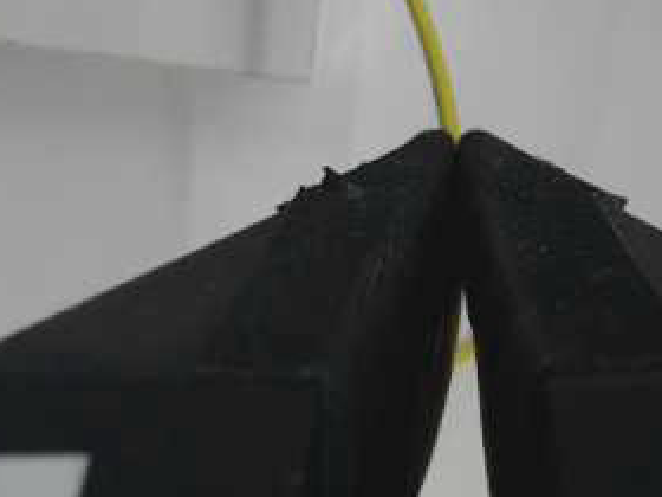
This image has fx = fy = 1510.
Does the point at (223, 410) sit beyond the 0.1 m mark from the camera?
no
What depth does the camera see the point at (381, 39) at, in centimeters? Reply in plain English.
Seen from the camera, the point at (381, 39) lies at a depth of 23 cm.
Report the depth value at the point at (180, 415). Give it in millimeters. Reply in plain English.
Measured from the camera, the point at (180, 415) is 75 mm away.
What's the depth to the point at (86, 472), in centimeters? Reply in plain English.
The estimated depth of the point at (86, 472) from the camera is 7 cm.
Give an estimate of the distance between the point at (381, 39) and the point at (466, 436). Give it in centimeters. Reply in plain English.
The direct distance between the point at (381, 39) and the point at (466, 436) works out to 7 cm.
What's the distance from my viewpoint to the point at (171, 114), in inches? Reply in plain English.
The point at (171, 114) is at a depth of 9 in.
